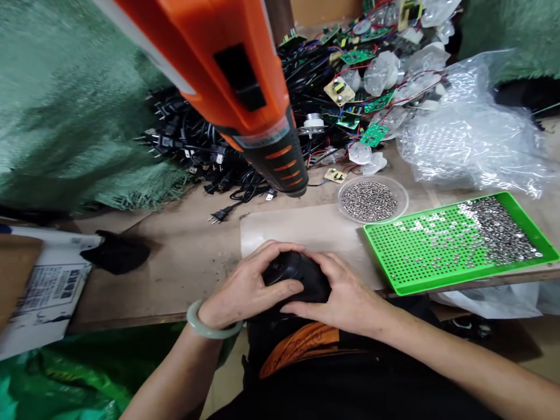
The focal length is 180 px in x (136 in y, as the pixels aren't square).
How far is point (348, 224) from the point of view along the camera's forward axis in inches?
12.97

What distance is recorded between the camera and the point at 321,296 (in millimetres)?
236

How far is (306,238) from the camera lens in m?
0.343

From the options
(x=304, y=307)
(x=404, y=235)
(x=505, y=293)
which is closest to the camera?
(x=304, y=307)

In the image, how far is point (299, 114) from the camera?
307 mm

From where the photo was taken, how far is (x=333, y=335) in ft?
1.012

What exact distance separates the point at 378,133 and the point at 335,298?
12.78 inches

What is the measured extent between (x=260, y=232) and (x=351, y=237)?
0.573 feet

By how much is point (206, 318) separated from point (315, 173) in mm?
344

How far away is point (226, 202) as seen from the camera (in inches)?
16.31

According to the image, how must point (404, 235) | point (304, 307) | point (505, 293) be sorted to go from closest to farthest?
point (304, 307), point (404, 235), point (505, 293)

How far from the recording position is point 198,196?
1.438 ft

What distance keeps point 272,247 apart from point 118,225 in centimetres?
41.0

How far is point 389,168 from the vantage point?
342 millimetres

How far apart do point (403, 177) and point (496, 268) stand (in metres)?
0.248

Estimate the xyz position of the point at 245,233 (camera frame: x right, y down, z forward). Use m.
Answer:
(-0.065, 0.062, 0.383)

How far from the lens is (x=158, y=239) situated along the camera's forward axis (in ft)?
1.446

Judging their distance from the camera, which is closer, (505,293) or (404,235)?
(404,235)

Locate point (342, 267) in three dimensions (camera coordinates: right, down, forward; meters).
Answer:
(0.086, 0.105, 0.242)

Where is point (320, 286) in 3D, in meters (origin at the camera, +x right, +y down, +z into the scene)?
(0.055, 0.135, 0.241)

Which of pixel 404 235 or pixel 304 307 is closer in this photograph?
pixel 304 307

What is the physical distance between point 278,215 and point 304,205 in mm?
58
